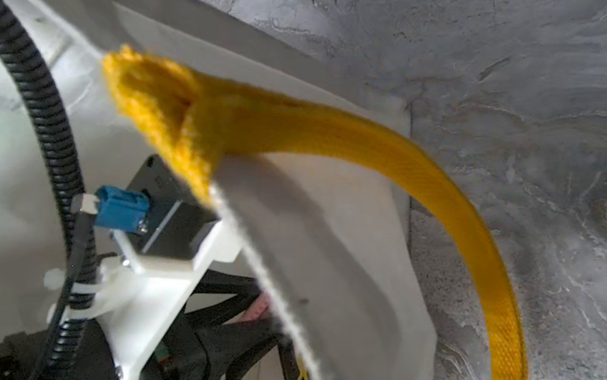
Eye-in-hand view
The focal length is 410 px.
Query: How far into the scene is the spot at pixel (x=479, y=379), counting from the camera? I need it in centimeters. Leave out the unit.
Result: 22.1
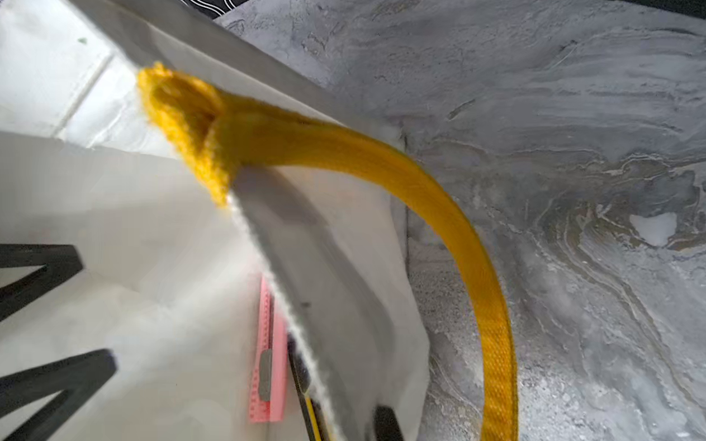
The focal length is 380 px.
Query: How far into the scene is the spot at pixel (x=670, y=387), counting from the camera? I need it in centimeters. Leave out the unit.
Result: 18.2
